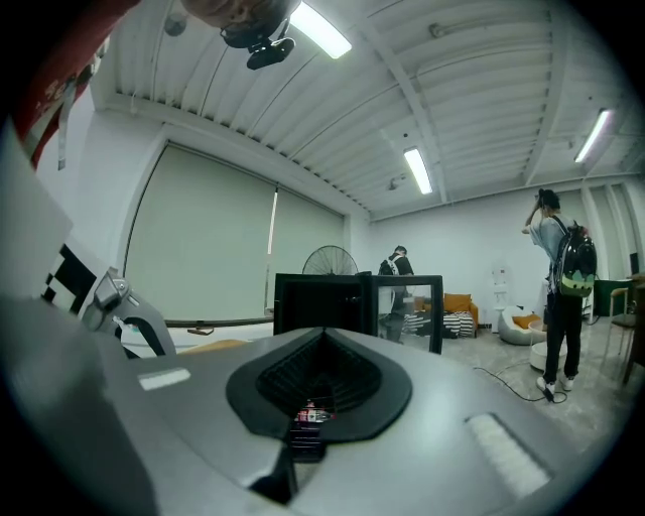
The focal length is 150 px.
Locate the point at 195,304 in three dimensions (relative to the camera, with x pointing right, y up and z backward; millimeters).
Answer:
(-1506, -587, -1396)

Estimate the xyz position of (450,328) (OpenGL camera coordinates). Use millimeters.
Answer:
(2064, -1212, -1922)

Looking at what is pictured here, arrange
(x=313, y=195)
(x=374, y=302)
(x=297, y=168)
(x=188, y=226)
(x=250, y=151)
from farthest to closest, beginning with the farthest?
1. (x=313, y=195)
2. (x=297, y=168)
3. (x=250, y=151)
4. (x=188, y=226)
5. (x=374, y=302)

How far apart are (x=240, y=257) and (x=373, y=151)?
2.435 m

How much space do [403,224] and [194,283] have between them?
13.684ft

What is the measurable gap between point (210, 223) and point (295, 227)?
1.323 meters

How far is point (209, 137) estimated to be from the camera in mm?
1332

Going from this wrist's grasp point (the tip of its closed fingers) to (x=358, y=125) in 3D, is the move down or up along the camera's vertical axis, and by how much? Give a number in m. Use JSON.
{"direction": "up", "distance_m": 1.675}

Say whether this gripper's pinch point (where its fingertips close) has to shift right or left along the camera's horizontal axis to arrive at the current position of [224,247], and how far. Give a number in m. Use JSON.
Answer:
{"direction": "left", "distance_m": 1.261}

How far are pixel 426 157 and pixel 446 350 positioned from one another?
9.353 ft

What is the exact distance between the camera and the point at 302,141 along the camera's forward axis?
185.1 centimetres

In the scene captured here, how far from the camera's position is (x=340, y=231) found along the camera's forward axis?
3429 millimetres

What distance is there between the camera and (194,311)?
1375 millimetres

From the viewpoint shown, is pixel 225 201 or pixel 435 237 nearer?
pixel 225 201

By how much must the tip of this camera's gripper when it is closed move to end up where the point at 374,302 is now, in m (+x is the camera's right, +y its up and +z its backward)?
(0.190, -0.127, -0.427)

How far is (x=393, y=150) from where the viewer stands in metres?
1.892

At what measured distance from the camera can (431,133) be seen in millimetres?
1318

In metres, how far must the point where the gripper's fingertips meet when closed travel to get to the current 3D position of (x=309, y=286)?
0.520

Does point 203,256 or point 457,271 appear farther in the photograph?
point 457,271

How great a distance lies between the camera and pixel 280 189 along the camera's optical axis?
7.765 feet

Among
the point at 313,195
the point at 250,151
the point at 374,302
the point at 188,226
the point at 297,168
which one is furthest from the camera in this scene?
the point at 313,195

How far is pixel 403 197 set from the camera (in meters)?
3.092

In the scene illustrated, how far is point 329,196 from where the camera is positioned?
9.302 ft

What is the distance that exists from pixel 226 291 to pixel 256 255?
2.069 feet

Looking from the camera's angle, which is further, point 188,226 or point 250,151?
point 250,151

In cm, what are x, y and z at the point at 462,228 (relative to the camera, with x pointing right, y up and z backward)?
(293.3, 55.7, -257.8)

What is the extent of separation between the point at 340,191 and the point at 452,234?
262.0cm
